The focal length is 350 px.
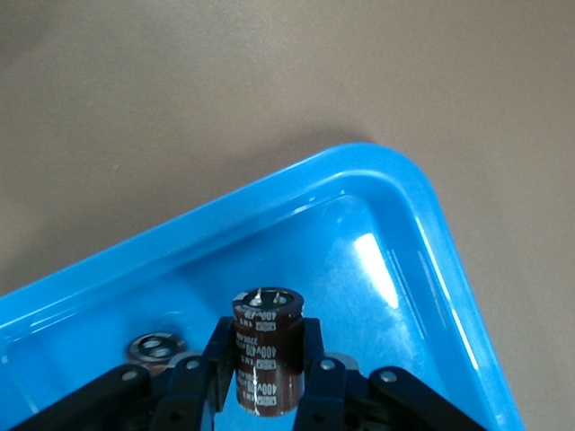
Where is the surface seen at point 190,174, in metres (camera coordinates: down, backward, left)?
(-0.023, -0.176, 0.051)

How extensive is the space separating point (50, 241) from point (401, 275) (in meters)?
0.184

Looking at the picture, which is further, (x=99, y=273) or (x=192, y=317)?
(x=192, y=317)

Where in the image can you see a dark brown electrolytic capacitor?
(266, 346)

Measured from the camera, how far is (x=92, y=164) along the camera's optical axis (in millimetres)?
174

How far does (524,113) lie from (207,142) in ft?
0.524

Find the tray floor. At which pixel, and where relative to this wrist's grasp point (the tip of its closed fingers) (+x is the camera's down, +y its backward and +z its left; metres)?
[377, 268], offset (-0.036, -0.018, -0.056)

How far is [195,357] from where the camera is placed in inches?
4.80

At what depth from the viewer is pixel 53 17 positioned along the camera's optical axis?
163 millimetres

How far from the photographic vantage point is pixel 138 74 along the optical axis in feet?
0.551

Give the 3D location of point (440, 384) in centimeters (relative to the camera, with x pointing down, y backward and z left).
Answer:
(9.3, -19.3, -8.4)

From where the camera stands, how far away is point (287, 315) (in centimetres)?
13.7

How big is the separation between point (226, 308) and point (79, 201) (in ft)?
0.307

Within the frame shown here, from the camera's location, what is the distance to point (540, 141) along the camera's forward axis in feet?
0.578

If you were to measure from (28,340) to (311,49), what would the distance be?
21.0 centimetres

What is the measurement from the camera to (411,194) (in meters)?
0.146

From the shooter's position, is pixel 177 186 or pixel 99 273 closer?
pixel 99 273

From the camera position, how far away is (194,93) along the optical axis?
0.557 ft

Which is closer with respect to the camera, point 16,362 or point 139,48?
point 139,48
